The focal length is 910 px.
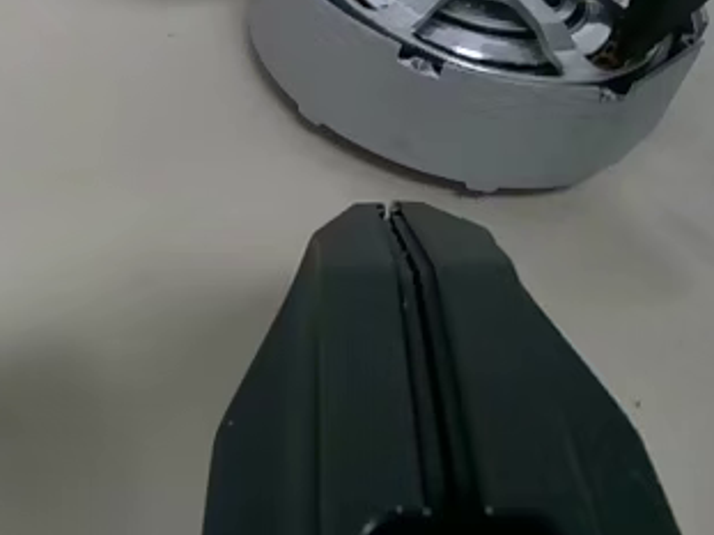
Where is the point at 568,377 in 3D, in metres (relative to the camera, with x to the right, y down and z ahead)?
(0.016, 0.008, 0.069)

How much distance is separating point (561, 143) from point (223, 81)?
72 mm

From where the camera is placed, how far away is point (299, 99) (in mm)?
180

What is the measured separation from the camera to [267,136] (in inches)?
7.24

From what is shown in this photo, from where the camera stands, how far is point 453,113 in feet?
0.552

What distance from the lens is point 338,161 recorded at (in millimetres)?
184

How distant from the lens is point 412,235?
0.085 metres

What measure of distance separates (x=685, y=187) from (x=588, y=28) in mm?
44

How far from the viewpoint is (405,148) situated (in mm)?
176

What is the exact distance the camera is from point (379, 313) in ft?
0.236

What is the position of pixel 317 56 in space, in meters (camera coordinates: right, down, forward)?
(-0.007, -0.041, 0.171)

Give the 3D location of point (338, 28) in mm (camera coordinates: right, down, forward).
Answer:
(-3, -45, 165)

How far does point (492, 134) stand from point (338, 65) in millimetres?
32

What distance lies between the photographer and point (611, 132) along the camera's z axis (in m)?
0.179

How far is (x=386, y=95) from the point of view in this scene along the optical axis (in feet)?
0.554

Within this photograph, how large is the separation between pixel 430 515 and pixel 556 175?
0.131 metres
